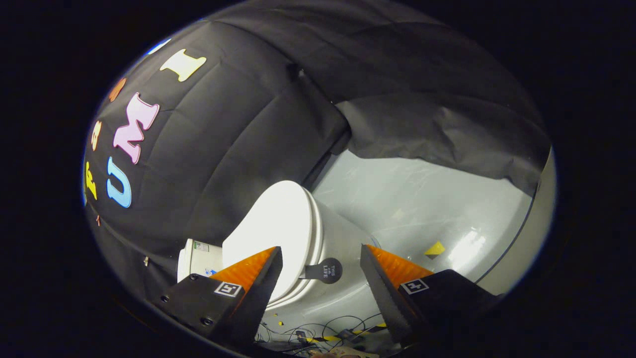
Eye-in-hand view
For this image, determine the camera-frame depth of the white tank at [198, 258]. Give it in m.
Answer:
About 0.368 m.
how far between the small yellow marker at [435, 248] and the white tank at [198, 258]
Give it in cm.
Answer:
About 76.6 cm.
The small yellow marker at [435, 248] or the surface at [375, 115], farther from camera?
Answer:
The surface at [375, 115].
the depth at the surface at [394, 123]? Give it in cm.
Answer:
About 62.5 cm.
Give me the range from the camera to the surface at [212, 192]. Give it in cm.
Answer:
About 66.5 cm.
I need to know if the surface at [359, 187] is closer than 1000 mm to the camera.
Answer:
Yes.
